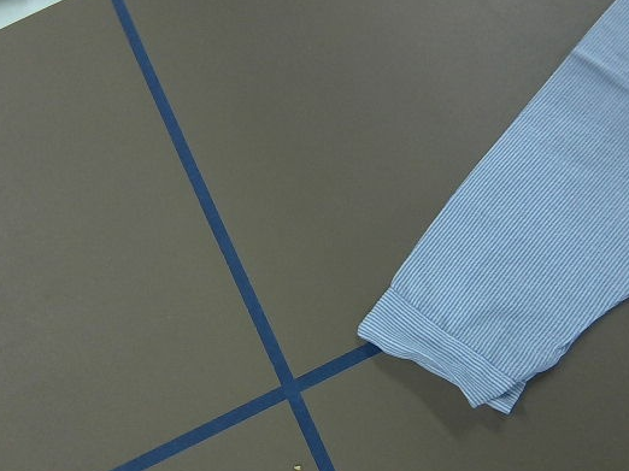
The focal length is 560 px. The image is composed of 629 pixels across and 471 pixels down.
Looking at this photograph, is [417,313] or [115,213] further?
[115,213]

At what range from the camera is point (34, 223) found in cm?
45.4

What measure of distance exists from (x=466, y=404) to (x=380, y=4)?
331 millimetres

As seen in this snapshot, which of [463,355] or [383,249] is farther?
[383,249]

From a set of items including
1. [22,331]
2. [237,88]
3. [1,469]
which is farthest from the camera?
[237,88]

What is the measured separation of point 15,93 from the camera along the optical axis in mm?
493

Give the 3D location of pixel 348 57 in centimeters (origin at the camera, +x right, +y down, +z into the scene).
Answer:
(2.8, -14.7, 46.8)

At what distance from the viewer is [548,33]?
0.46 m

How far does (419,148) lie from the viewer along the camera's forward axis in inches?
17.22

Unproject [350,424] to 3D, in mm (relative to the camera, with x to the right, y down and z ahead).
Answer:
(25, 131, 382)

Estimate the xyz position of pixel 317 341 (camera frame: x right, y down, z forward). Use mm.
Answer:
(2, 77, 402)

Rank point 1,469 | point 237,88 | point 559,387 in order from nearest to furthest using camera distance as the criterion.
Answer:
point 559,387 < point 1,469 < point 237,88

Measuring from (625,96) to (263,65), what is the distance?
0.29 meters

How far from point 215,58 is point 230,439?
1.006 ft

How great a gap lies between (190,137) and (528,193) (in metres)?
0.27

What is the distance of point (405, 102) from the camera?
45.0 centimetres

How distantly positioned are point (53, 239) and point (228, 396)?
189 mm

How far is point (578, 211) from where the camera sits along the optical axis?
1.336 feet

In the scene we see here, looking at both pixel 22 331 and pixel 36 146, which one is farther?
pixel 36 146

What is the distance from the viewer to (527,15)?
462 mm

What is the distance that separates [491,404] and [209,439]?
195mm

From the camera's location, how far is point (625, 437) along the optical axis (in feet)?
1.18

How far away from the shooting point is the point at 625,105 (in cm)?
42.8
